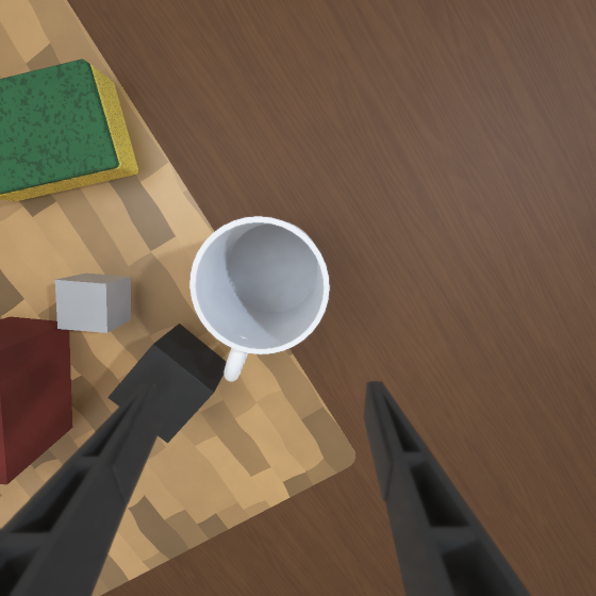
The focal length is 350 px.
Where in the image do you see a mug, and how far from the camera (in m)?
(259,287), 0.286 m

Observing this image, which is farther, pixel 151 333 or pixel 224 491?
pixel 224 491

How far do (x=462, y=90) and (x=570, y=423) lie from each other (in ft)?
0.965

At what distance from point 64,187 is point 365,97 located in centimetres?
23.6

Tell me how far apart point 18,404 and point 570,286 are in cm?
43.2

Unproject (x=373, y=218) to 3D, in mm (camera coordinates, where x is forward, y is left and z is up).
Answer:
(279, -59, 63)

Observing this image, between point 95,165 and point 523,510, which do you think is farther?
point 523,510

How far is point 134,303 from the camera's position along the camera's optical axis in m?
0.295

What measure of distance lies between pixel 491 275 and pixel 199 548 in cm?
36.9

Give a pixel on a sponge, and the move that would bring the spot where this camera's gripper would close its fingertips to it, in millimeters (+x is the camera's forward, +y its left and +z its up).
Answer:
(61,131), offset (133, 147, 140)

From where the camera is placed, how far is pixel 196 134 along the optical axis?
0.880 ft

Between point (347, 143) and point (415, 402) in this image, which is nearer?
point (347, 143)

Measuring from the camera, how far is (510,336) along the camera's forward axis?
0.974 feet

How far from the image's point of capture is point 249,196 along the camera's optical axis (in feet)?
0.908

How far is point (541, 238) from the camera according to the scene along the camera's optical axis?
0.281 metres

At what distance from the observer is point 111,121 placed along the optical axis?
0.797 feet

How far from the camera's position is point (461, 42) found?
0.254 m

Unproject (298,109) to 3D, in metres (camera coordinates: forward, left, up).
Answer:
(0.264, 0.000, 0.141)

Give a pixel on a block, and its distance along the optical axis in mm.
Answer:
(93, 302), 257 mm

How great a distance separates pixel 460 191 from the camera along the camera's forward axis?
274 millimetres
